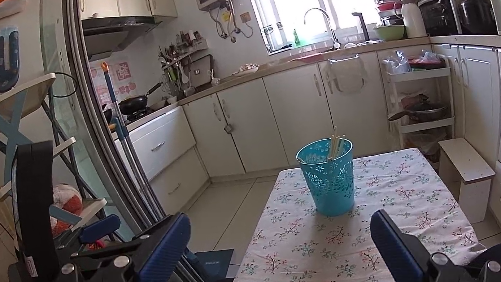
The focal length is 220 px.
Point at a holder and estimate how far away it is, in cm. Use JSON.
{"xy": [328, 176], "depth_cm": 45.9}
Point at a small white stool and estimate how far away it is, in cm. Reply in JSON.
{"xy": [467, 176], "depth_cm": 63.8}
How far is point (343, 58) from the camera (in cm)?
115.4
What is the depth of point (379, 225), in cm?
10.4
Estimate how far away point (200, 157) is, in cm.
177.4
